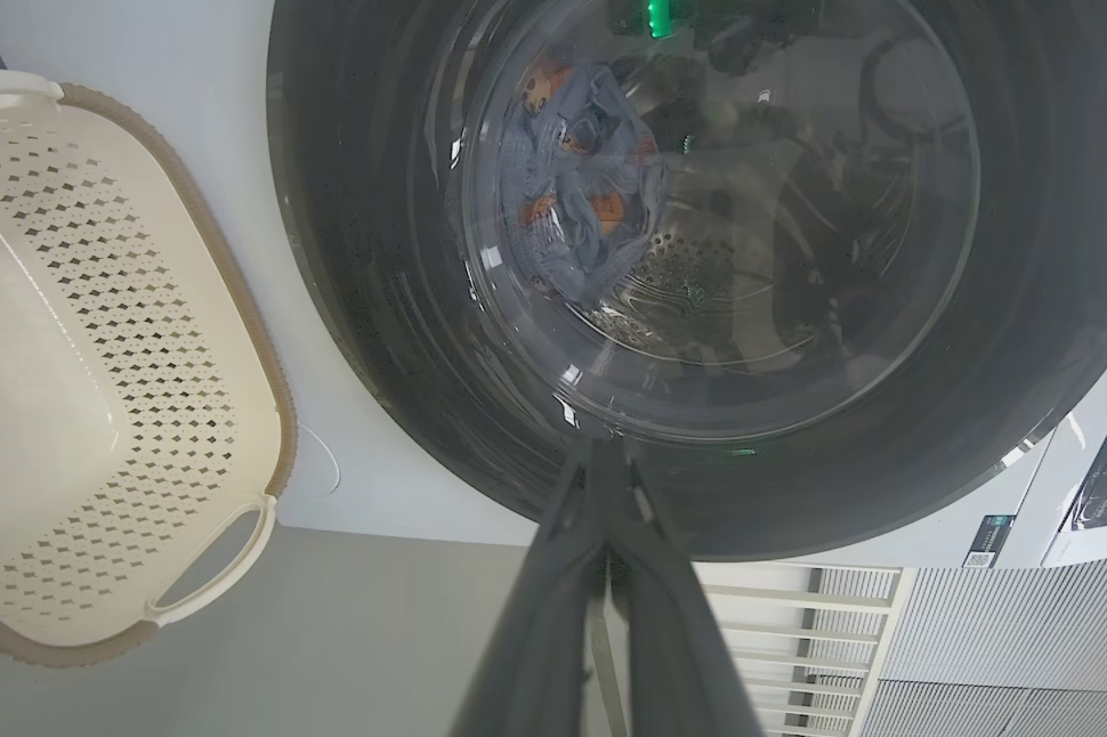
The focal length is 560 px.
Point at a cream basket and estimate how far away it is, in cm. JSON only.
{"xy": [234, 321], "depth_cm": 38.5}
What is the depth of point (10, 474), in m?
0.350
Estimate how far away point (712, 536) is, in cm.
39.3
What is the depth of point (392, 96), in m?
0.273
